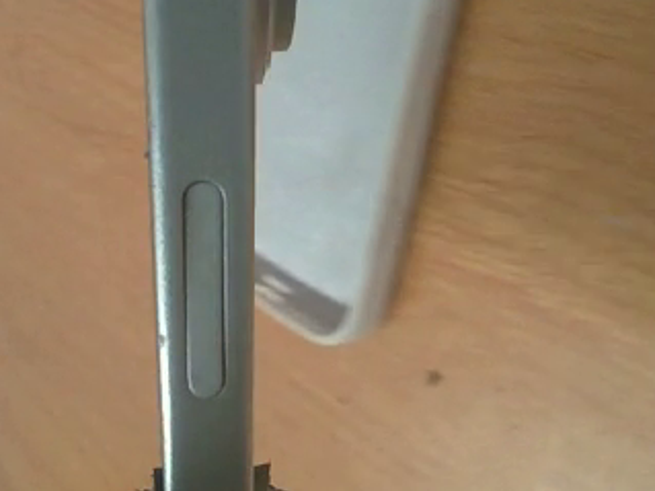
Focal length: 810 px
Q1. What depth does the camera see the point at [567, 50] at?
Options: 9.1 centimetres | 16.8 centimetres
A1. 16.8 centimetres

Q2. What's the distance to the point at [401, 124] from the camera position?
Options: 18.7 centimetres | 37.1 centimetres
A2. 18.7 centimetres

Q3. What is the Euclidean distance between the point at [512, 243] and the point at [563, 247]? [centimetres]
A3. 1.1 centimetres.

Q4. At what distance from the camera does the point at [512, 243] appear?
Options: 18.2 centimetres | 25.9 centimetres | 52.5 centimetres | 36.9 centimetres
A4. 18.2 centimetres

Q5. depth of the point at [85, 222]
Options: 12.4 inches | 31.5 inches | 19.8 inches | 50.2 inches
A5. 12.4 inches

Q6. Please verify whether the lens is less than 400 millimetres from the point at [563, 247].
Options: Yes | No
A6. Yes

